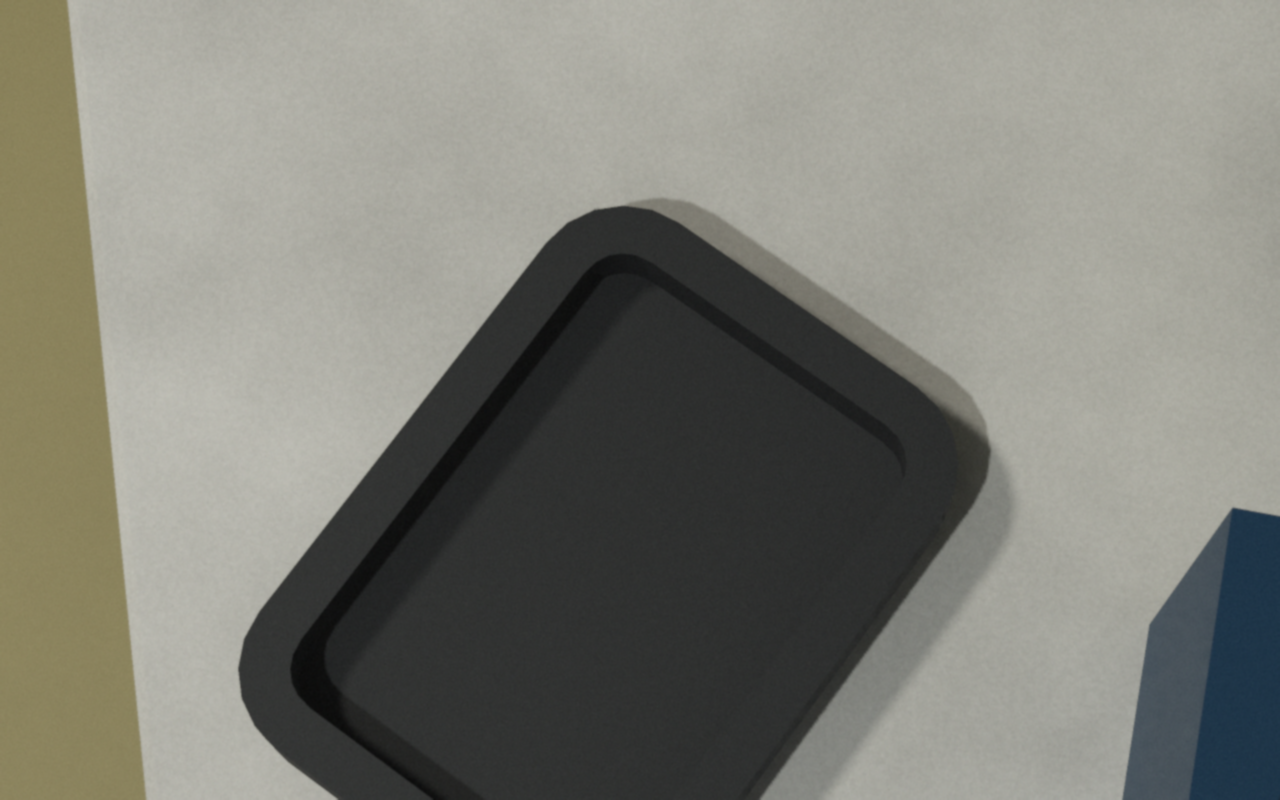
As for the surface at 38,186 and the surface at 717,701, the farther away is the surface at 38,186.
The camera depth at the surface at 386,678 is 18 inches.
The surface at 38,186 and the surface at 584,510 are 28 inches apart.
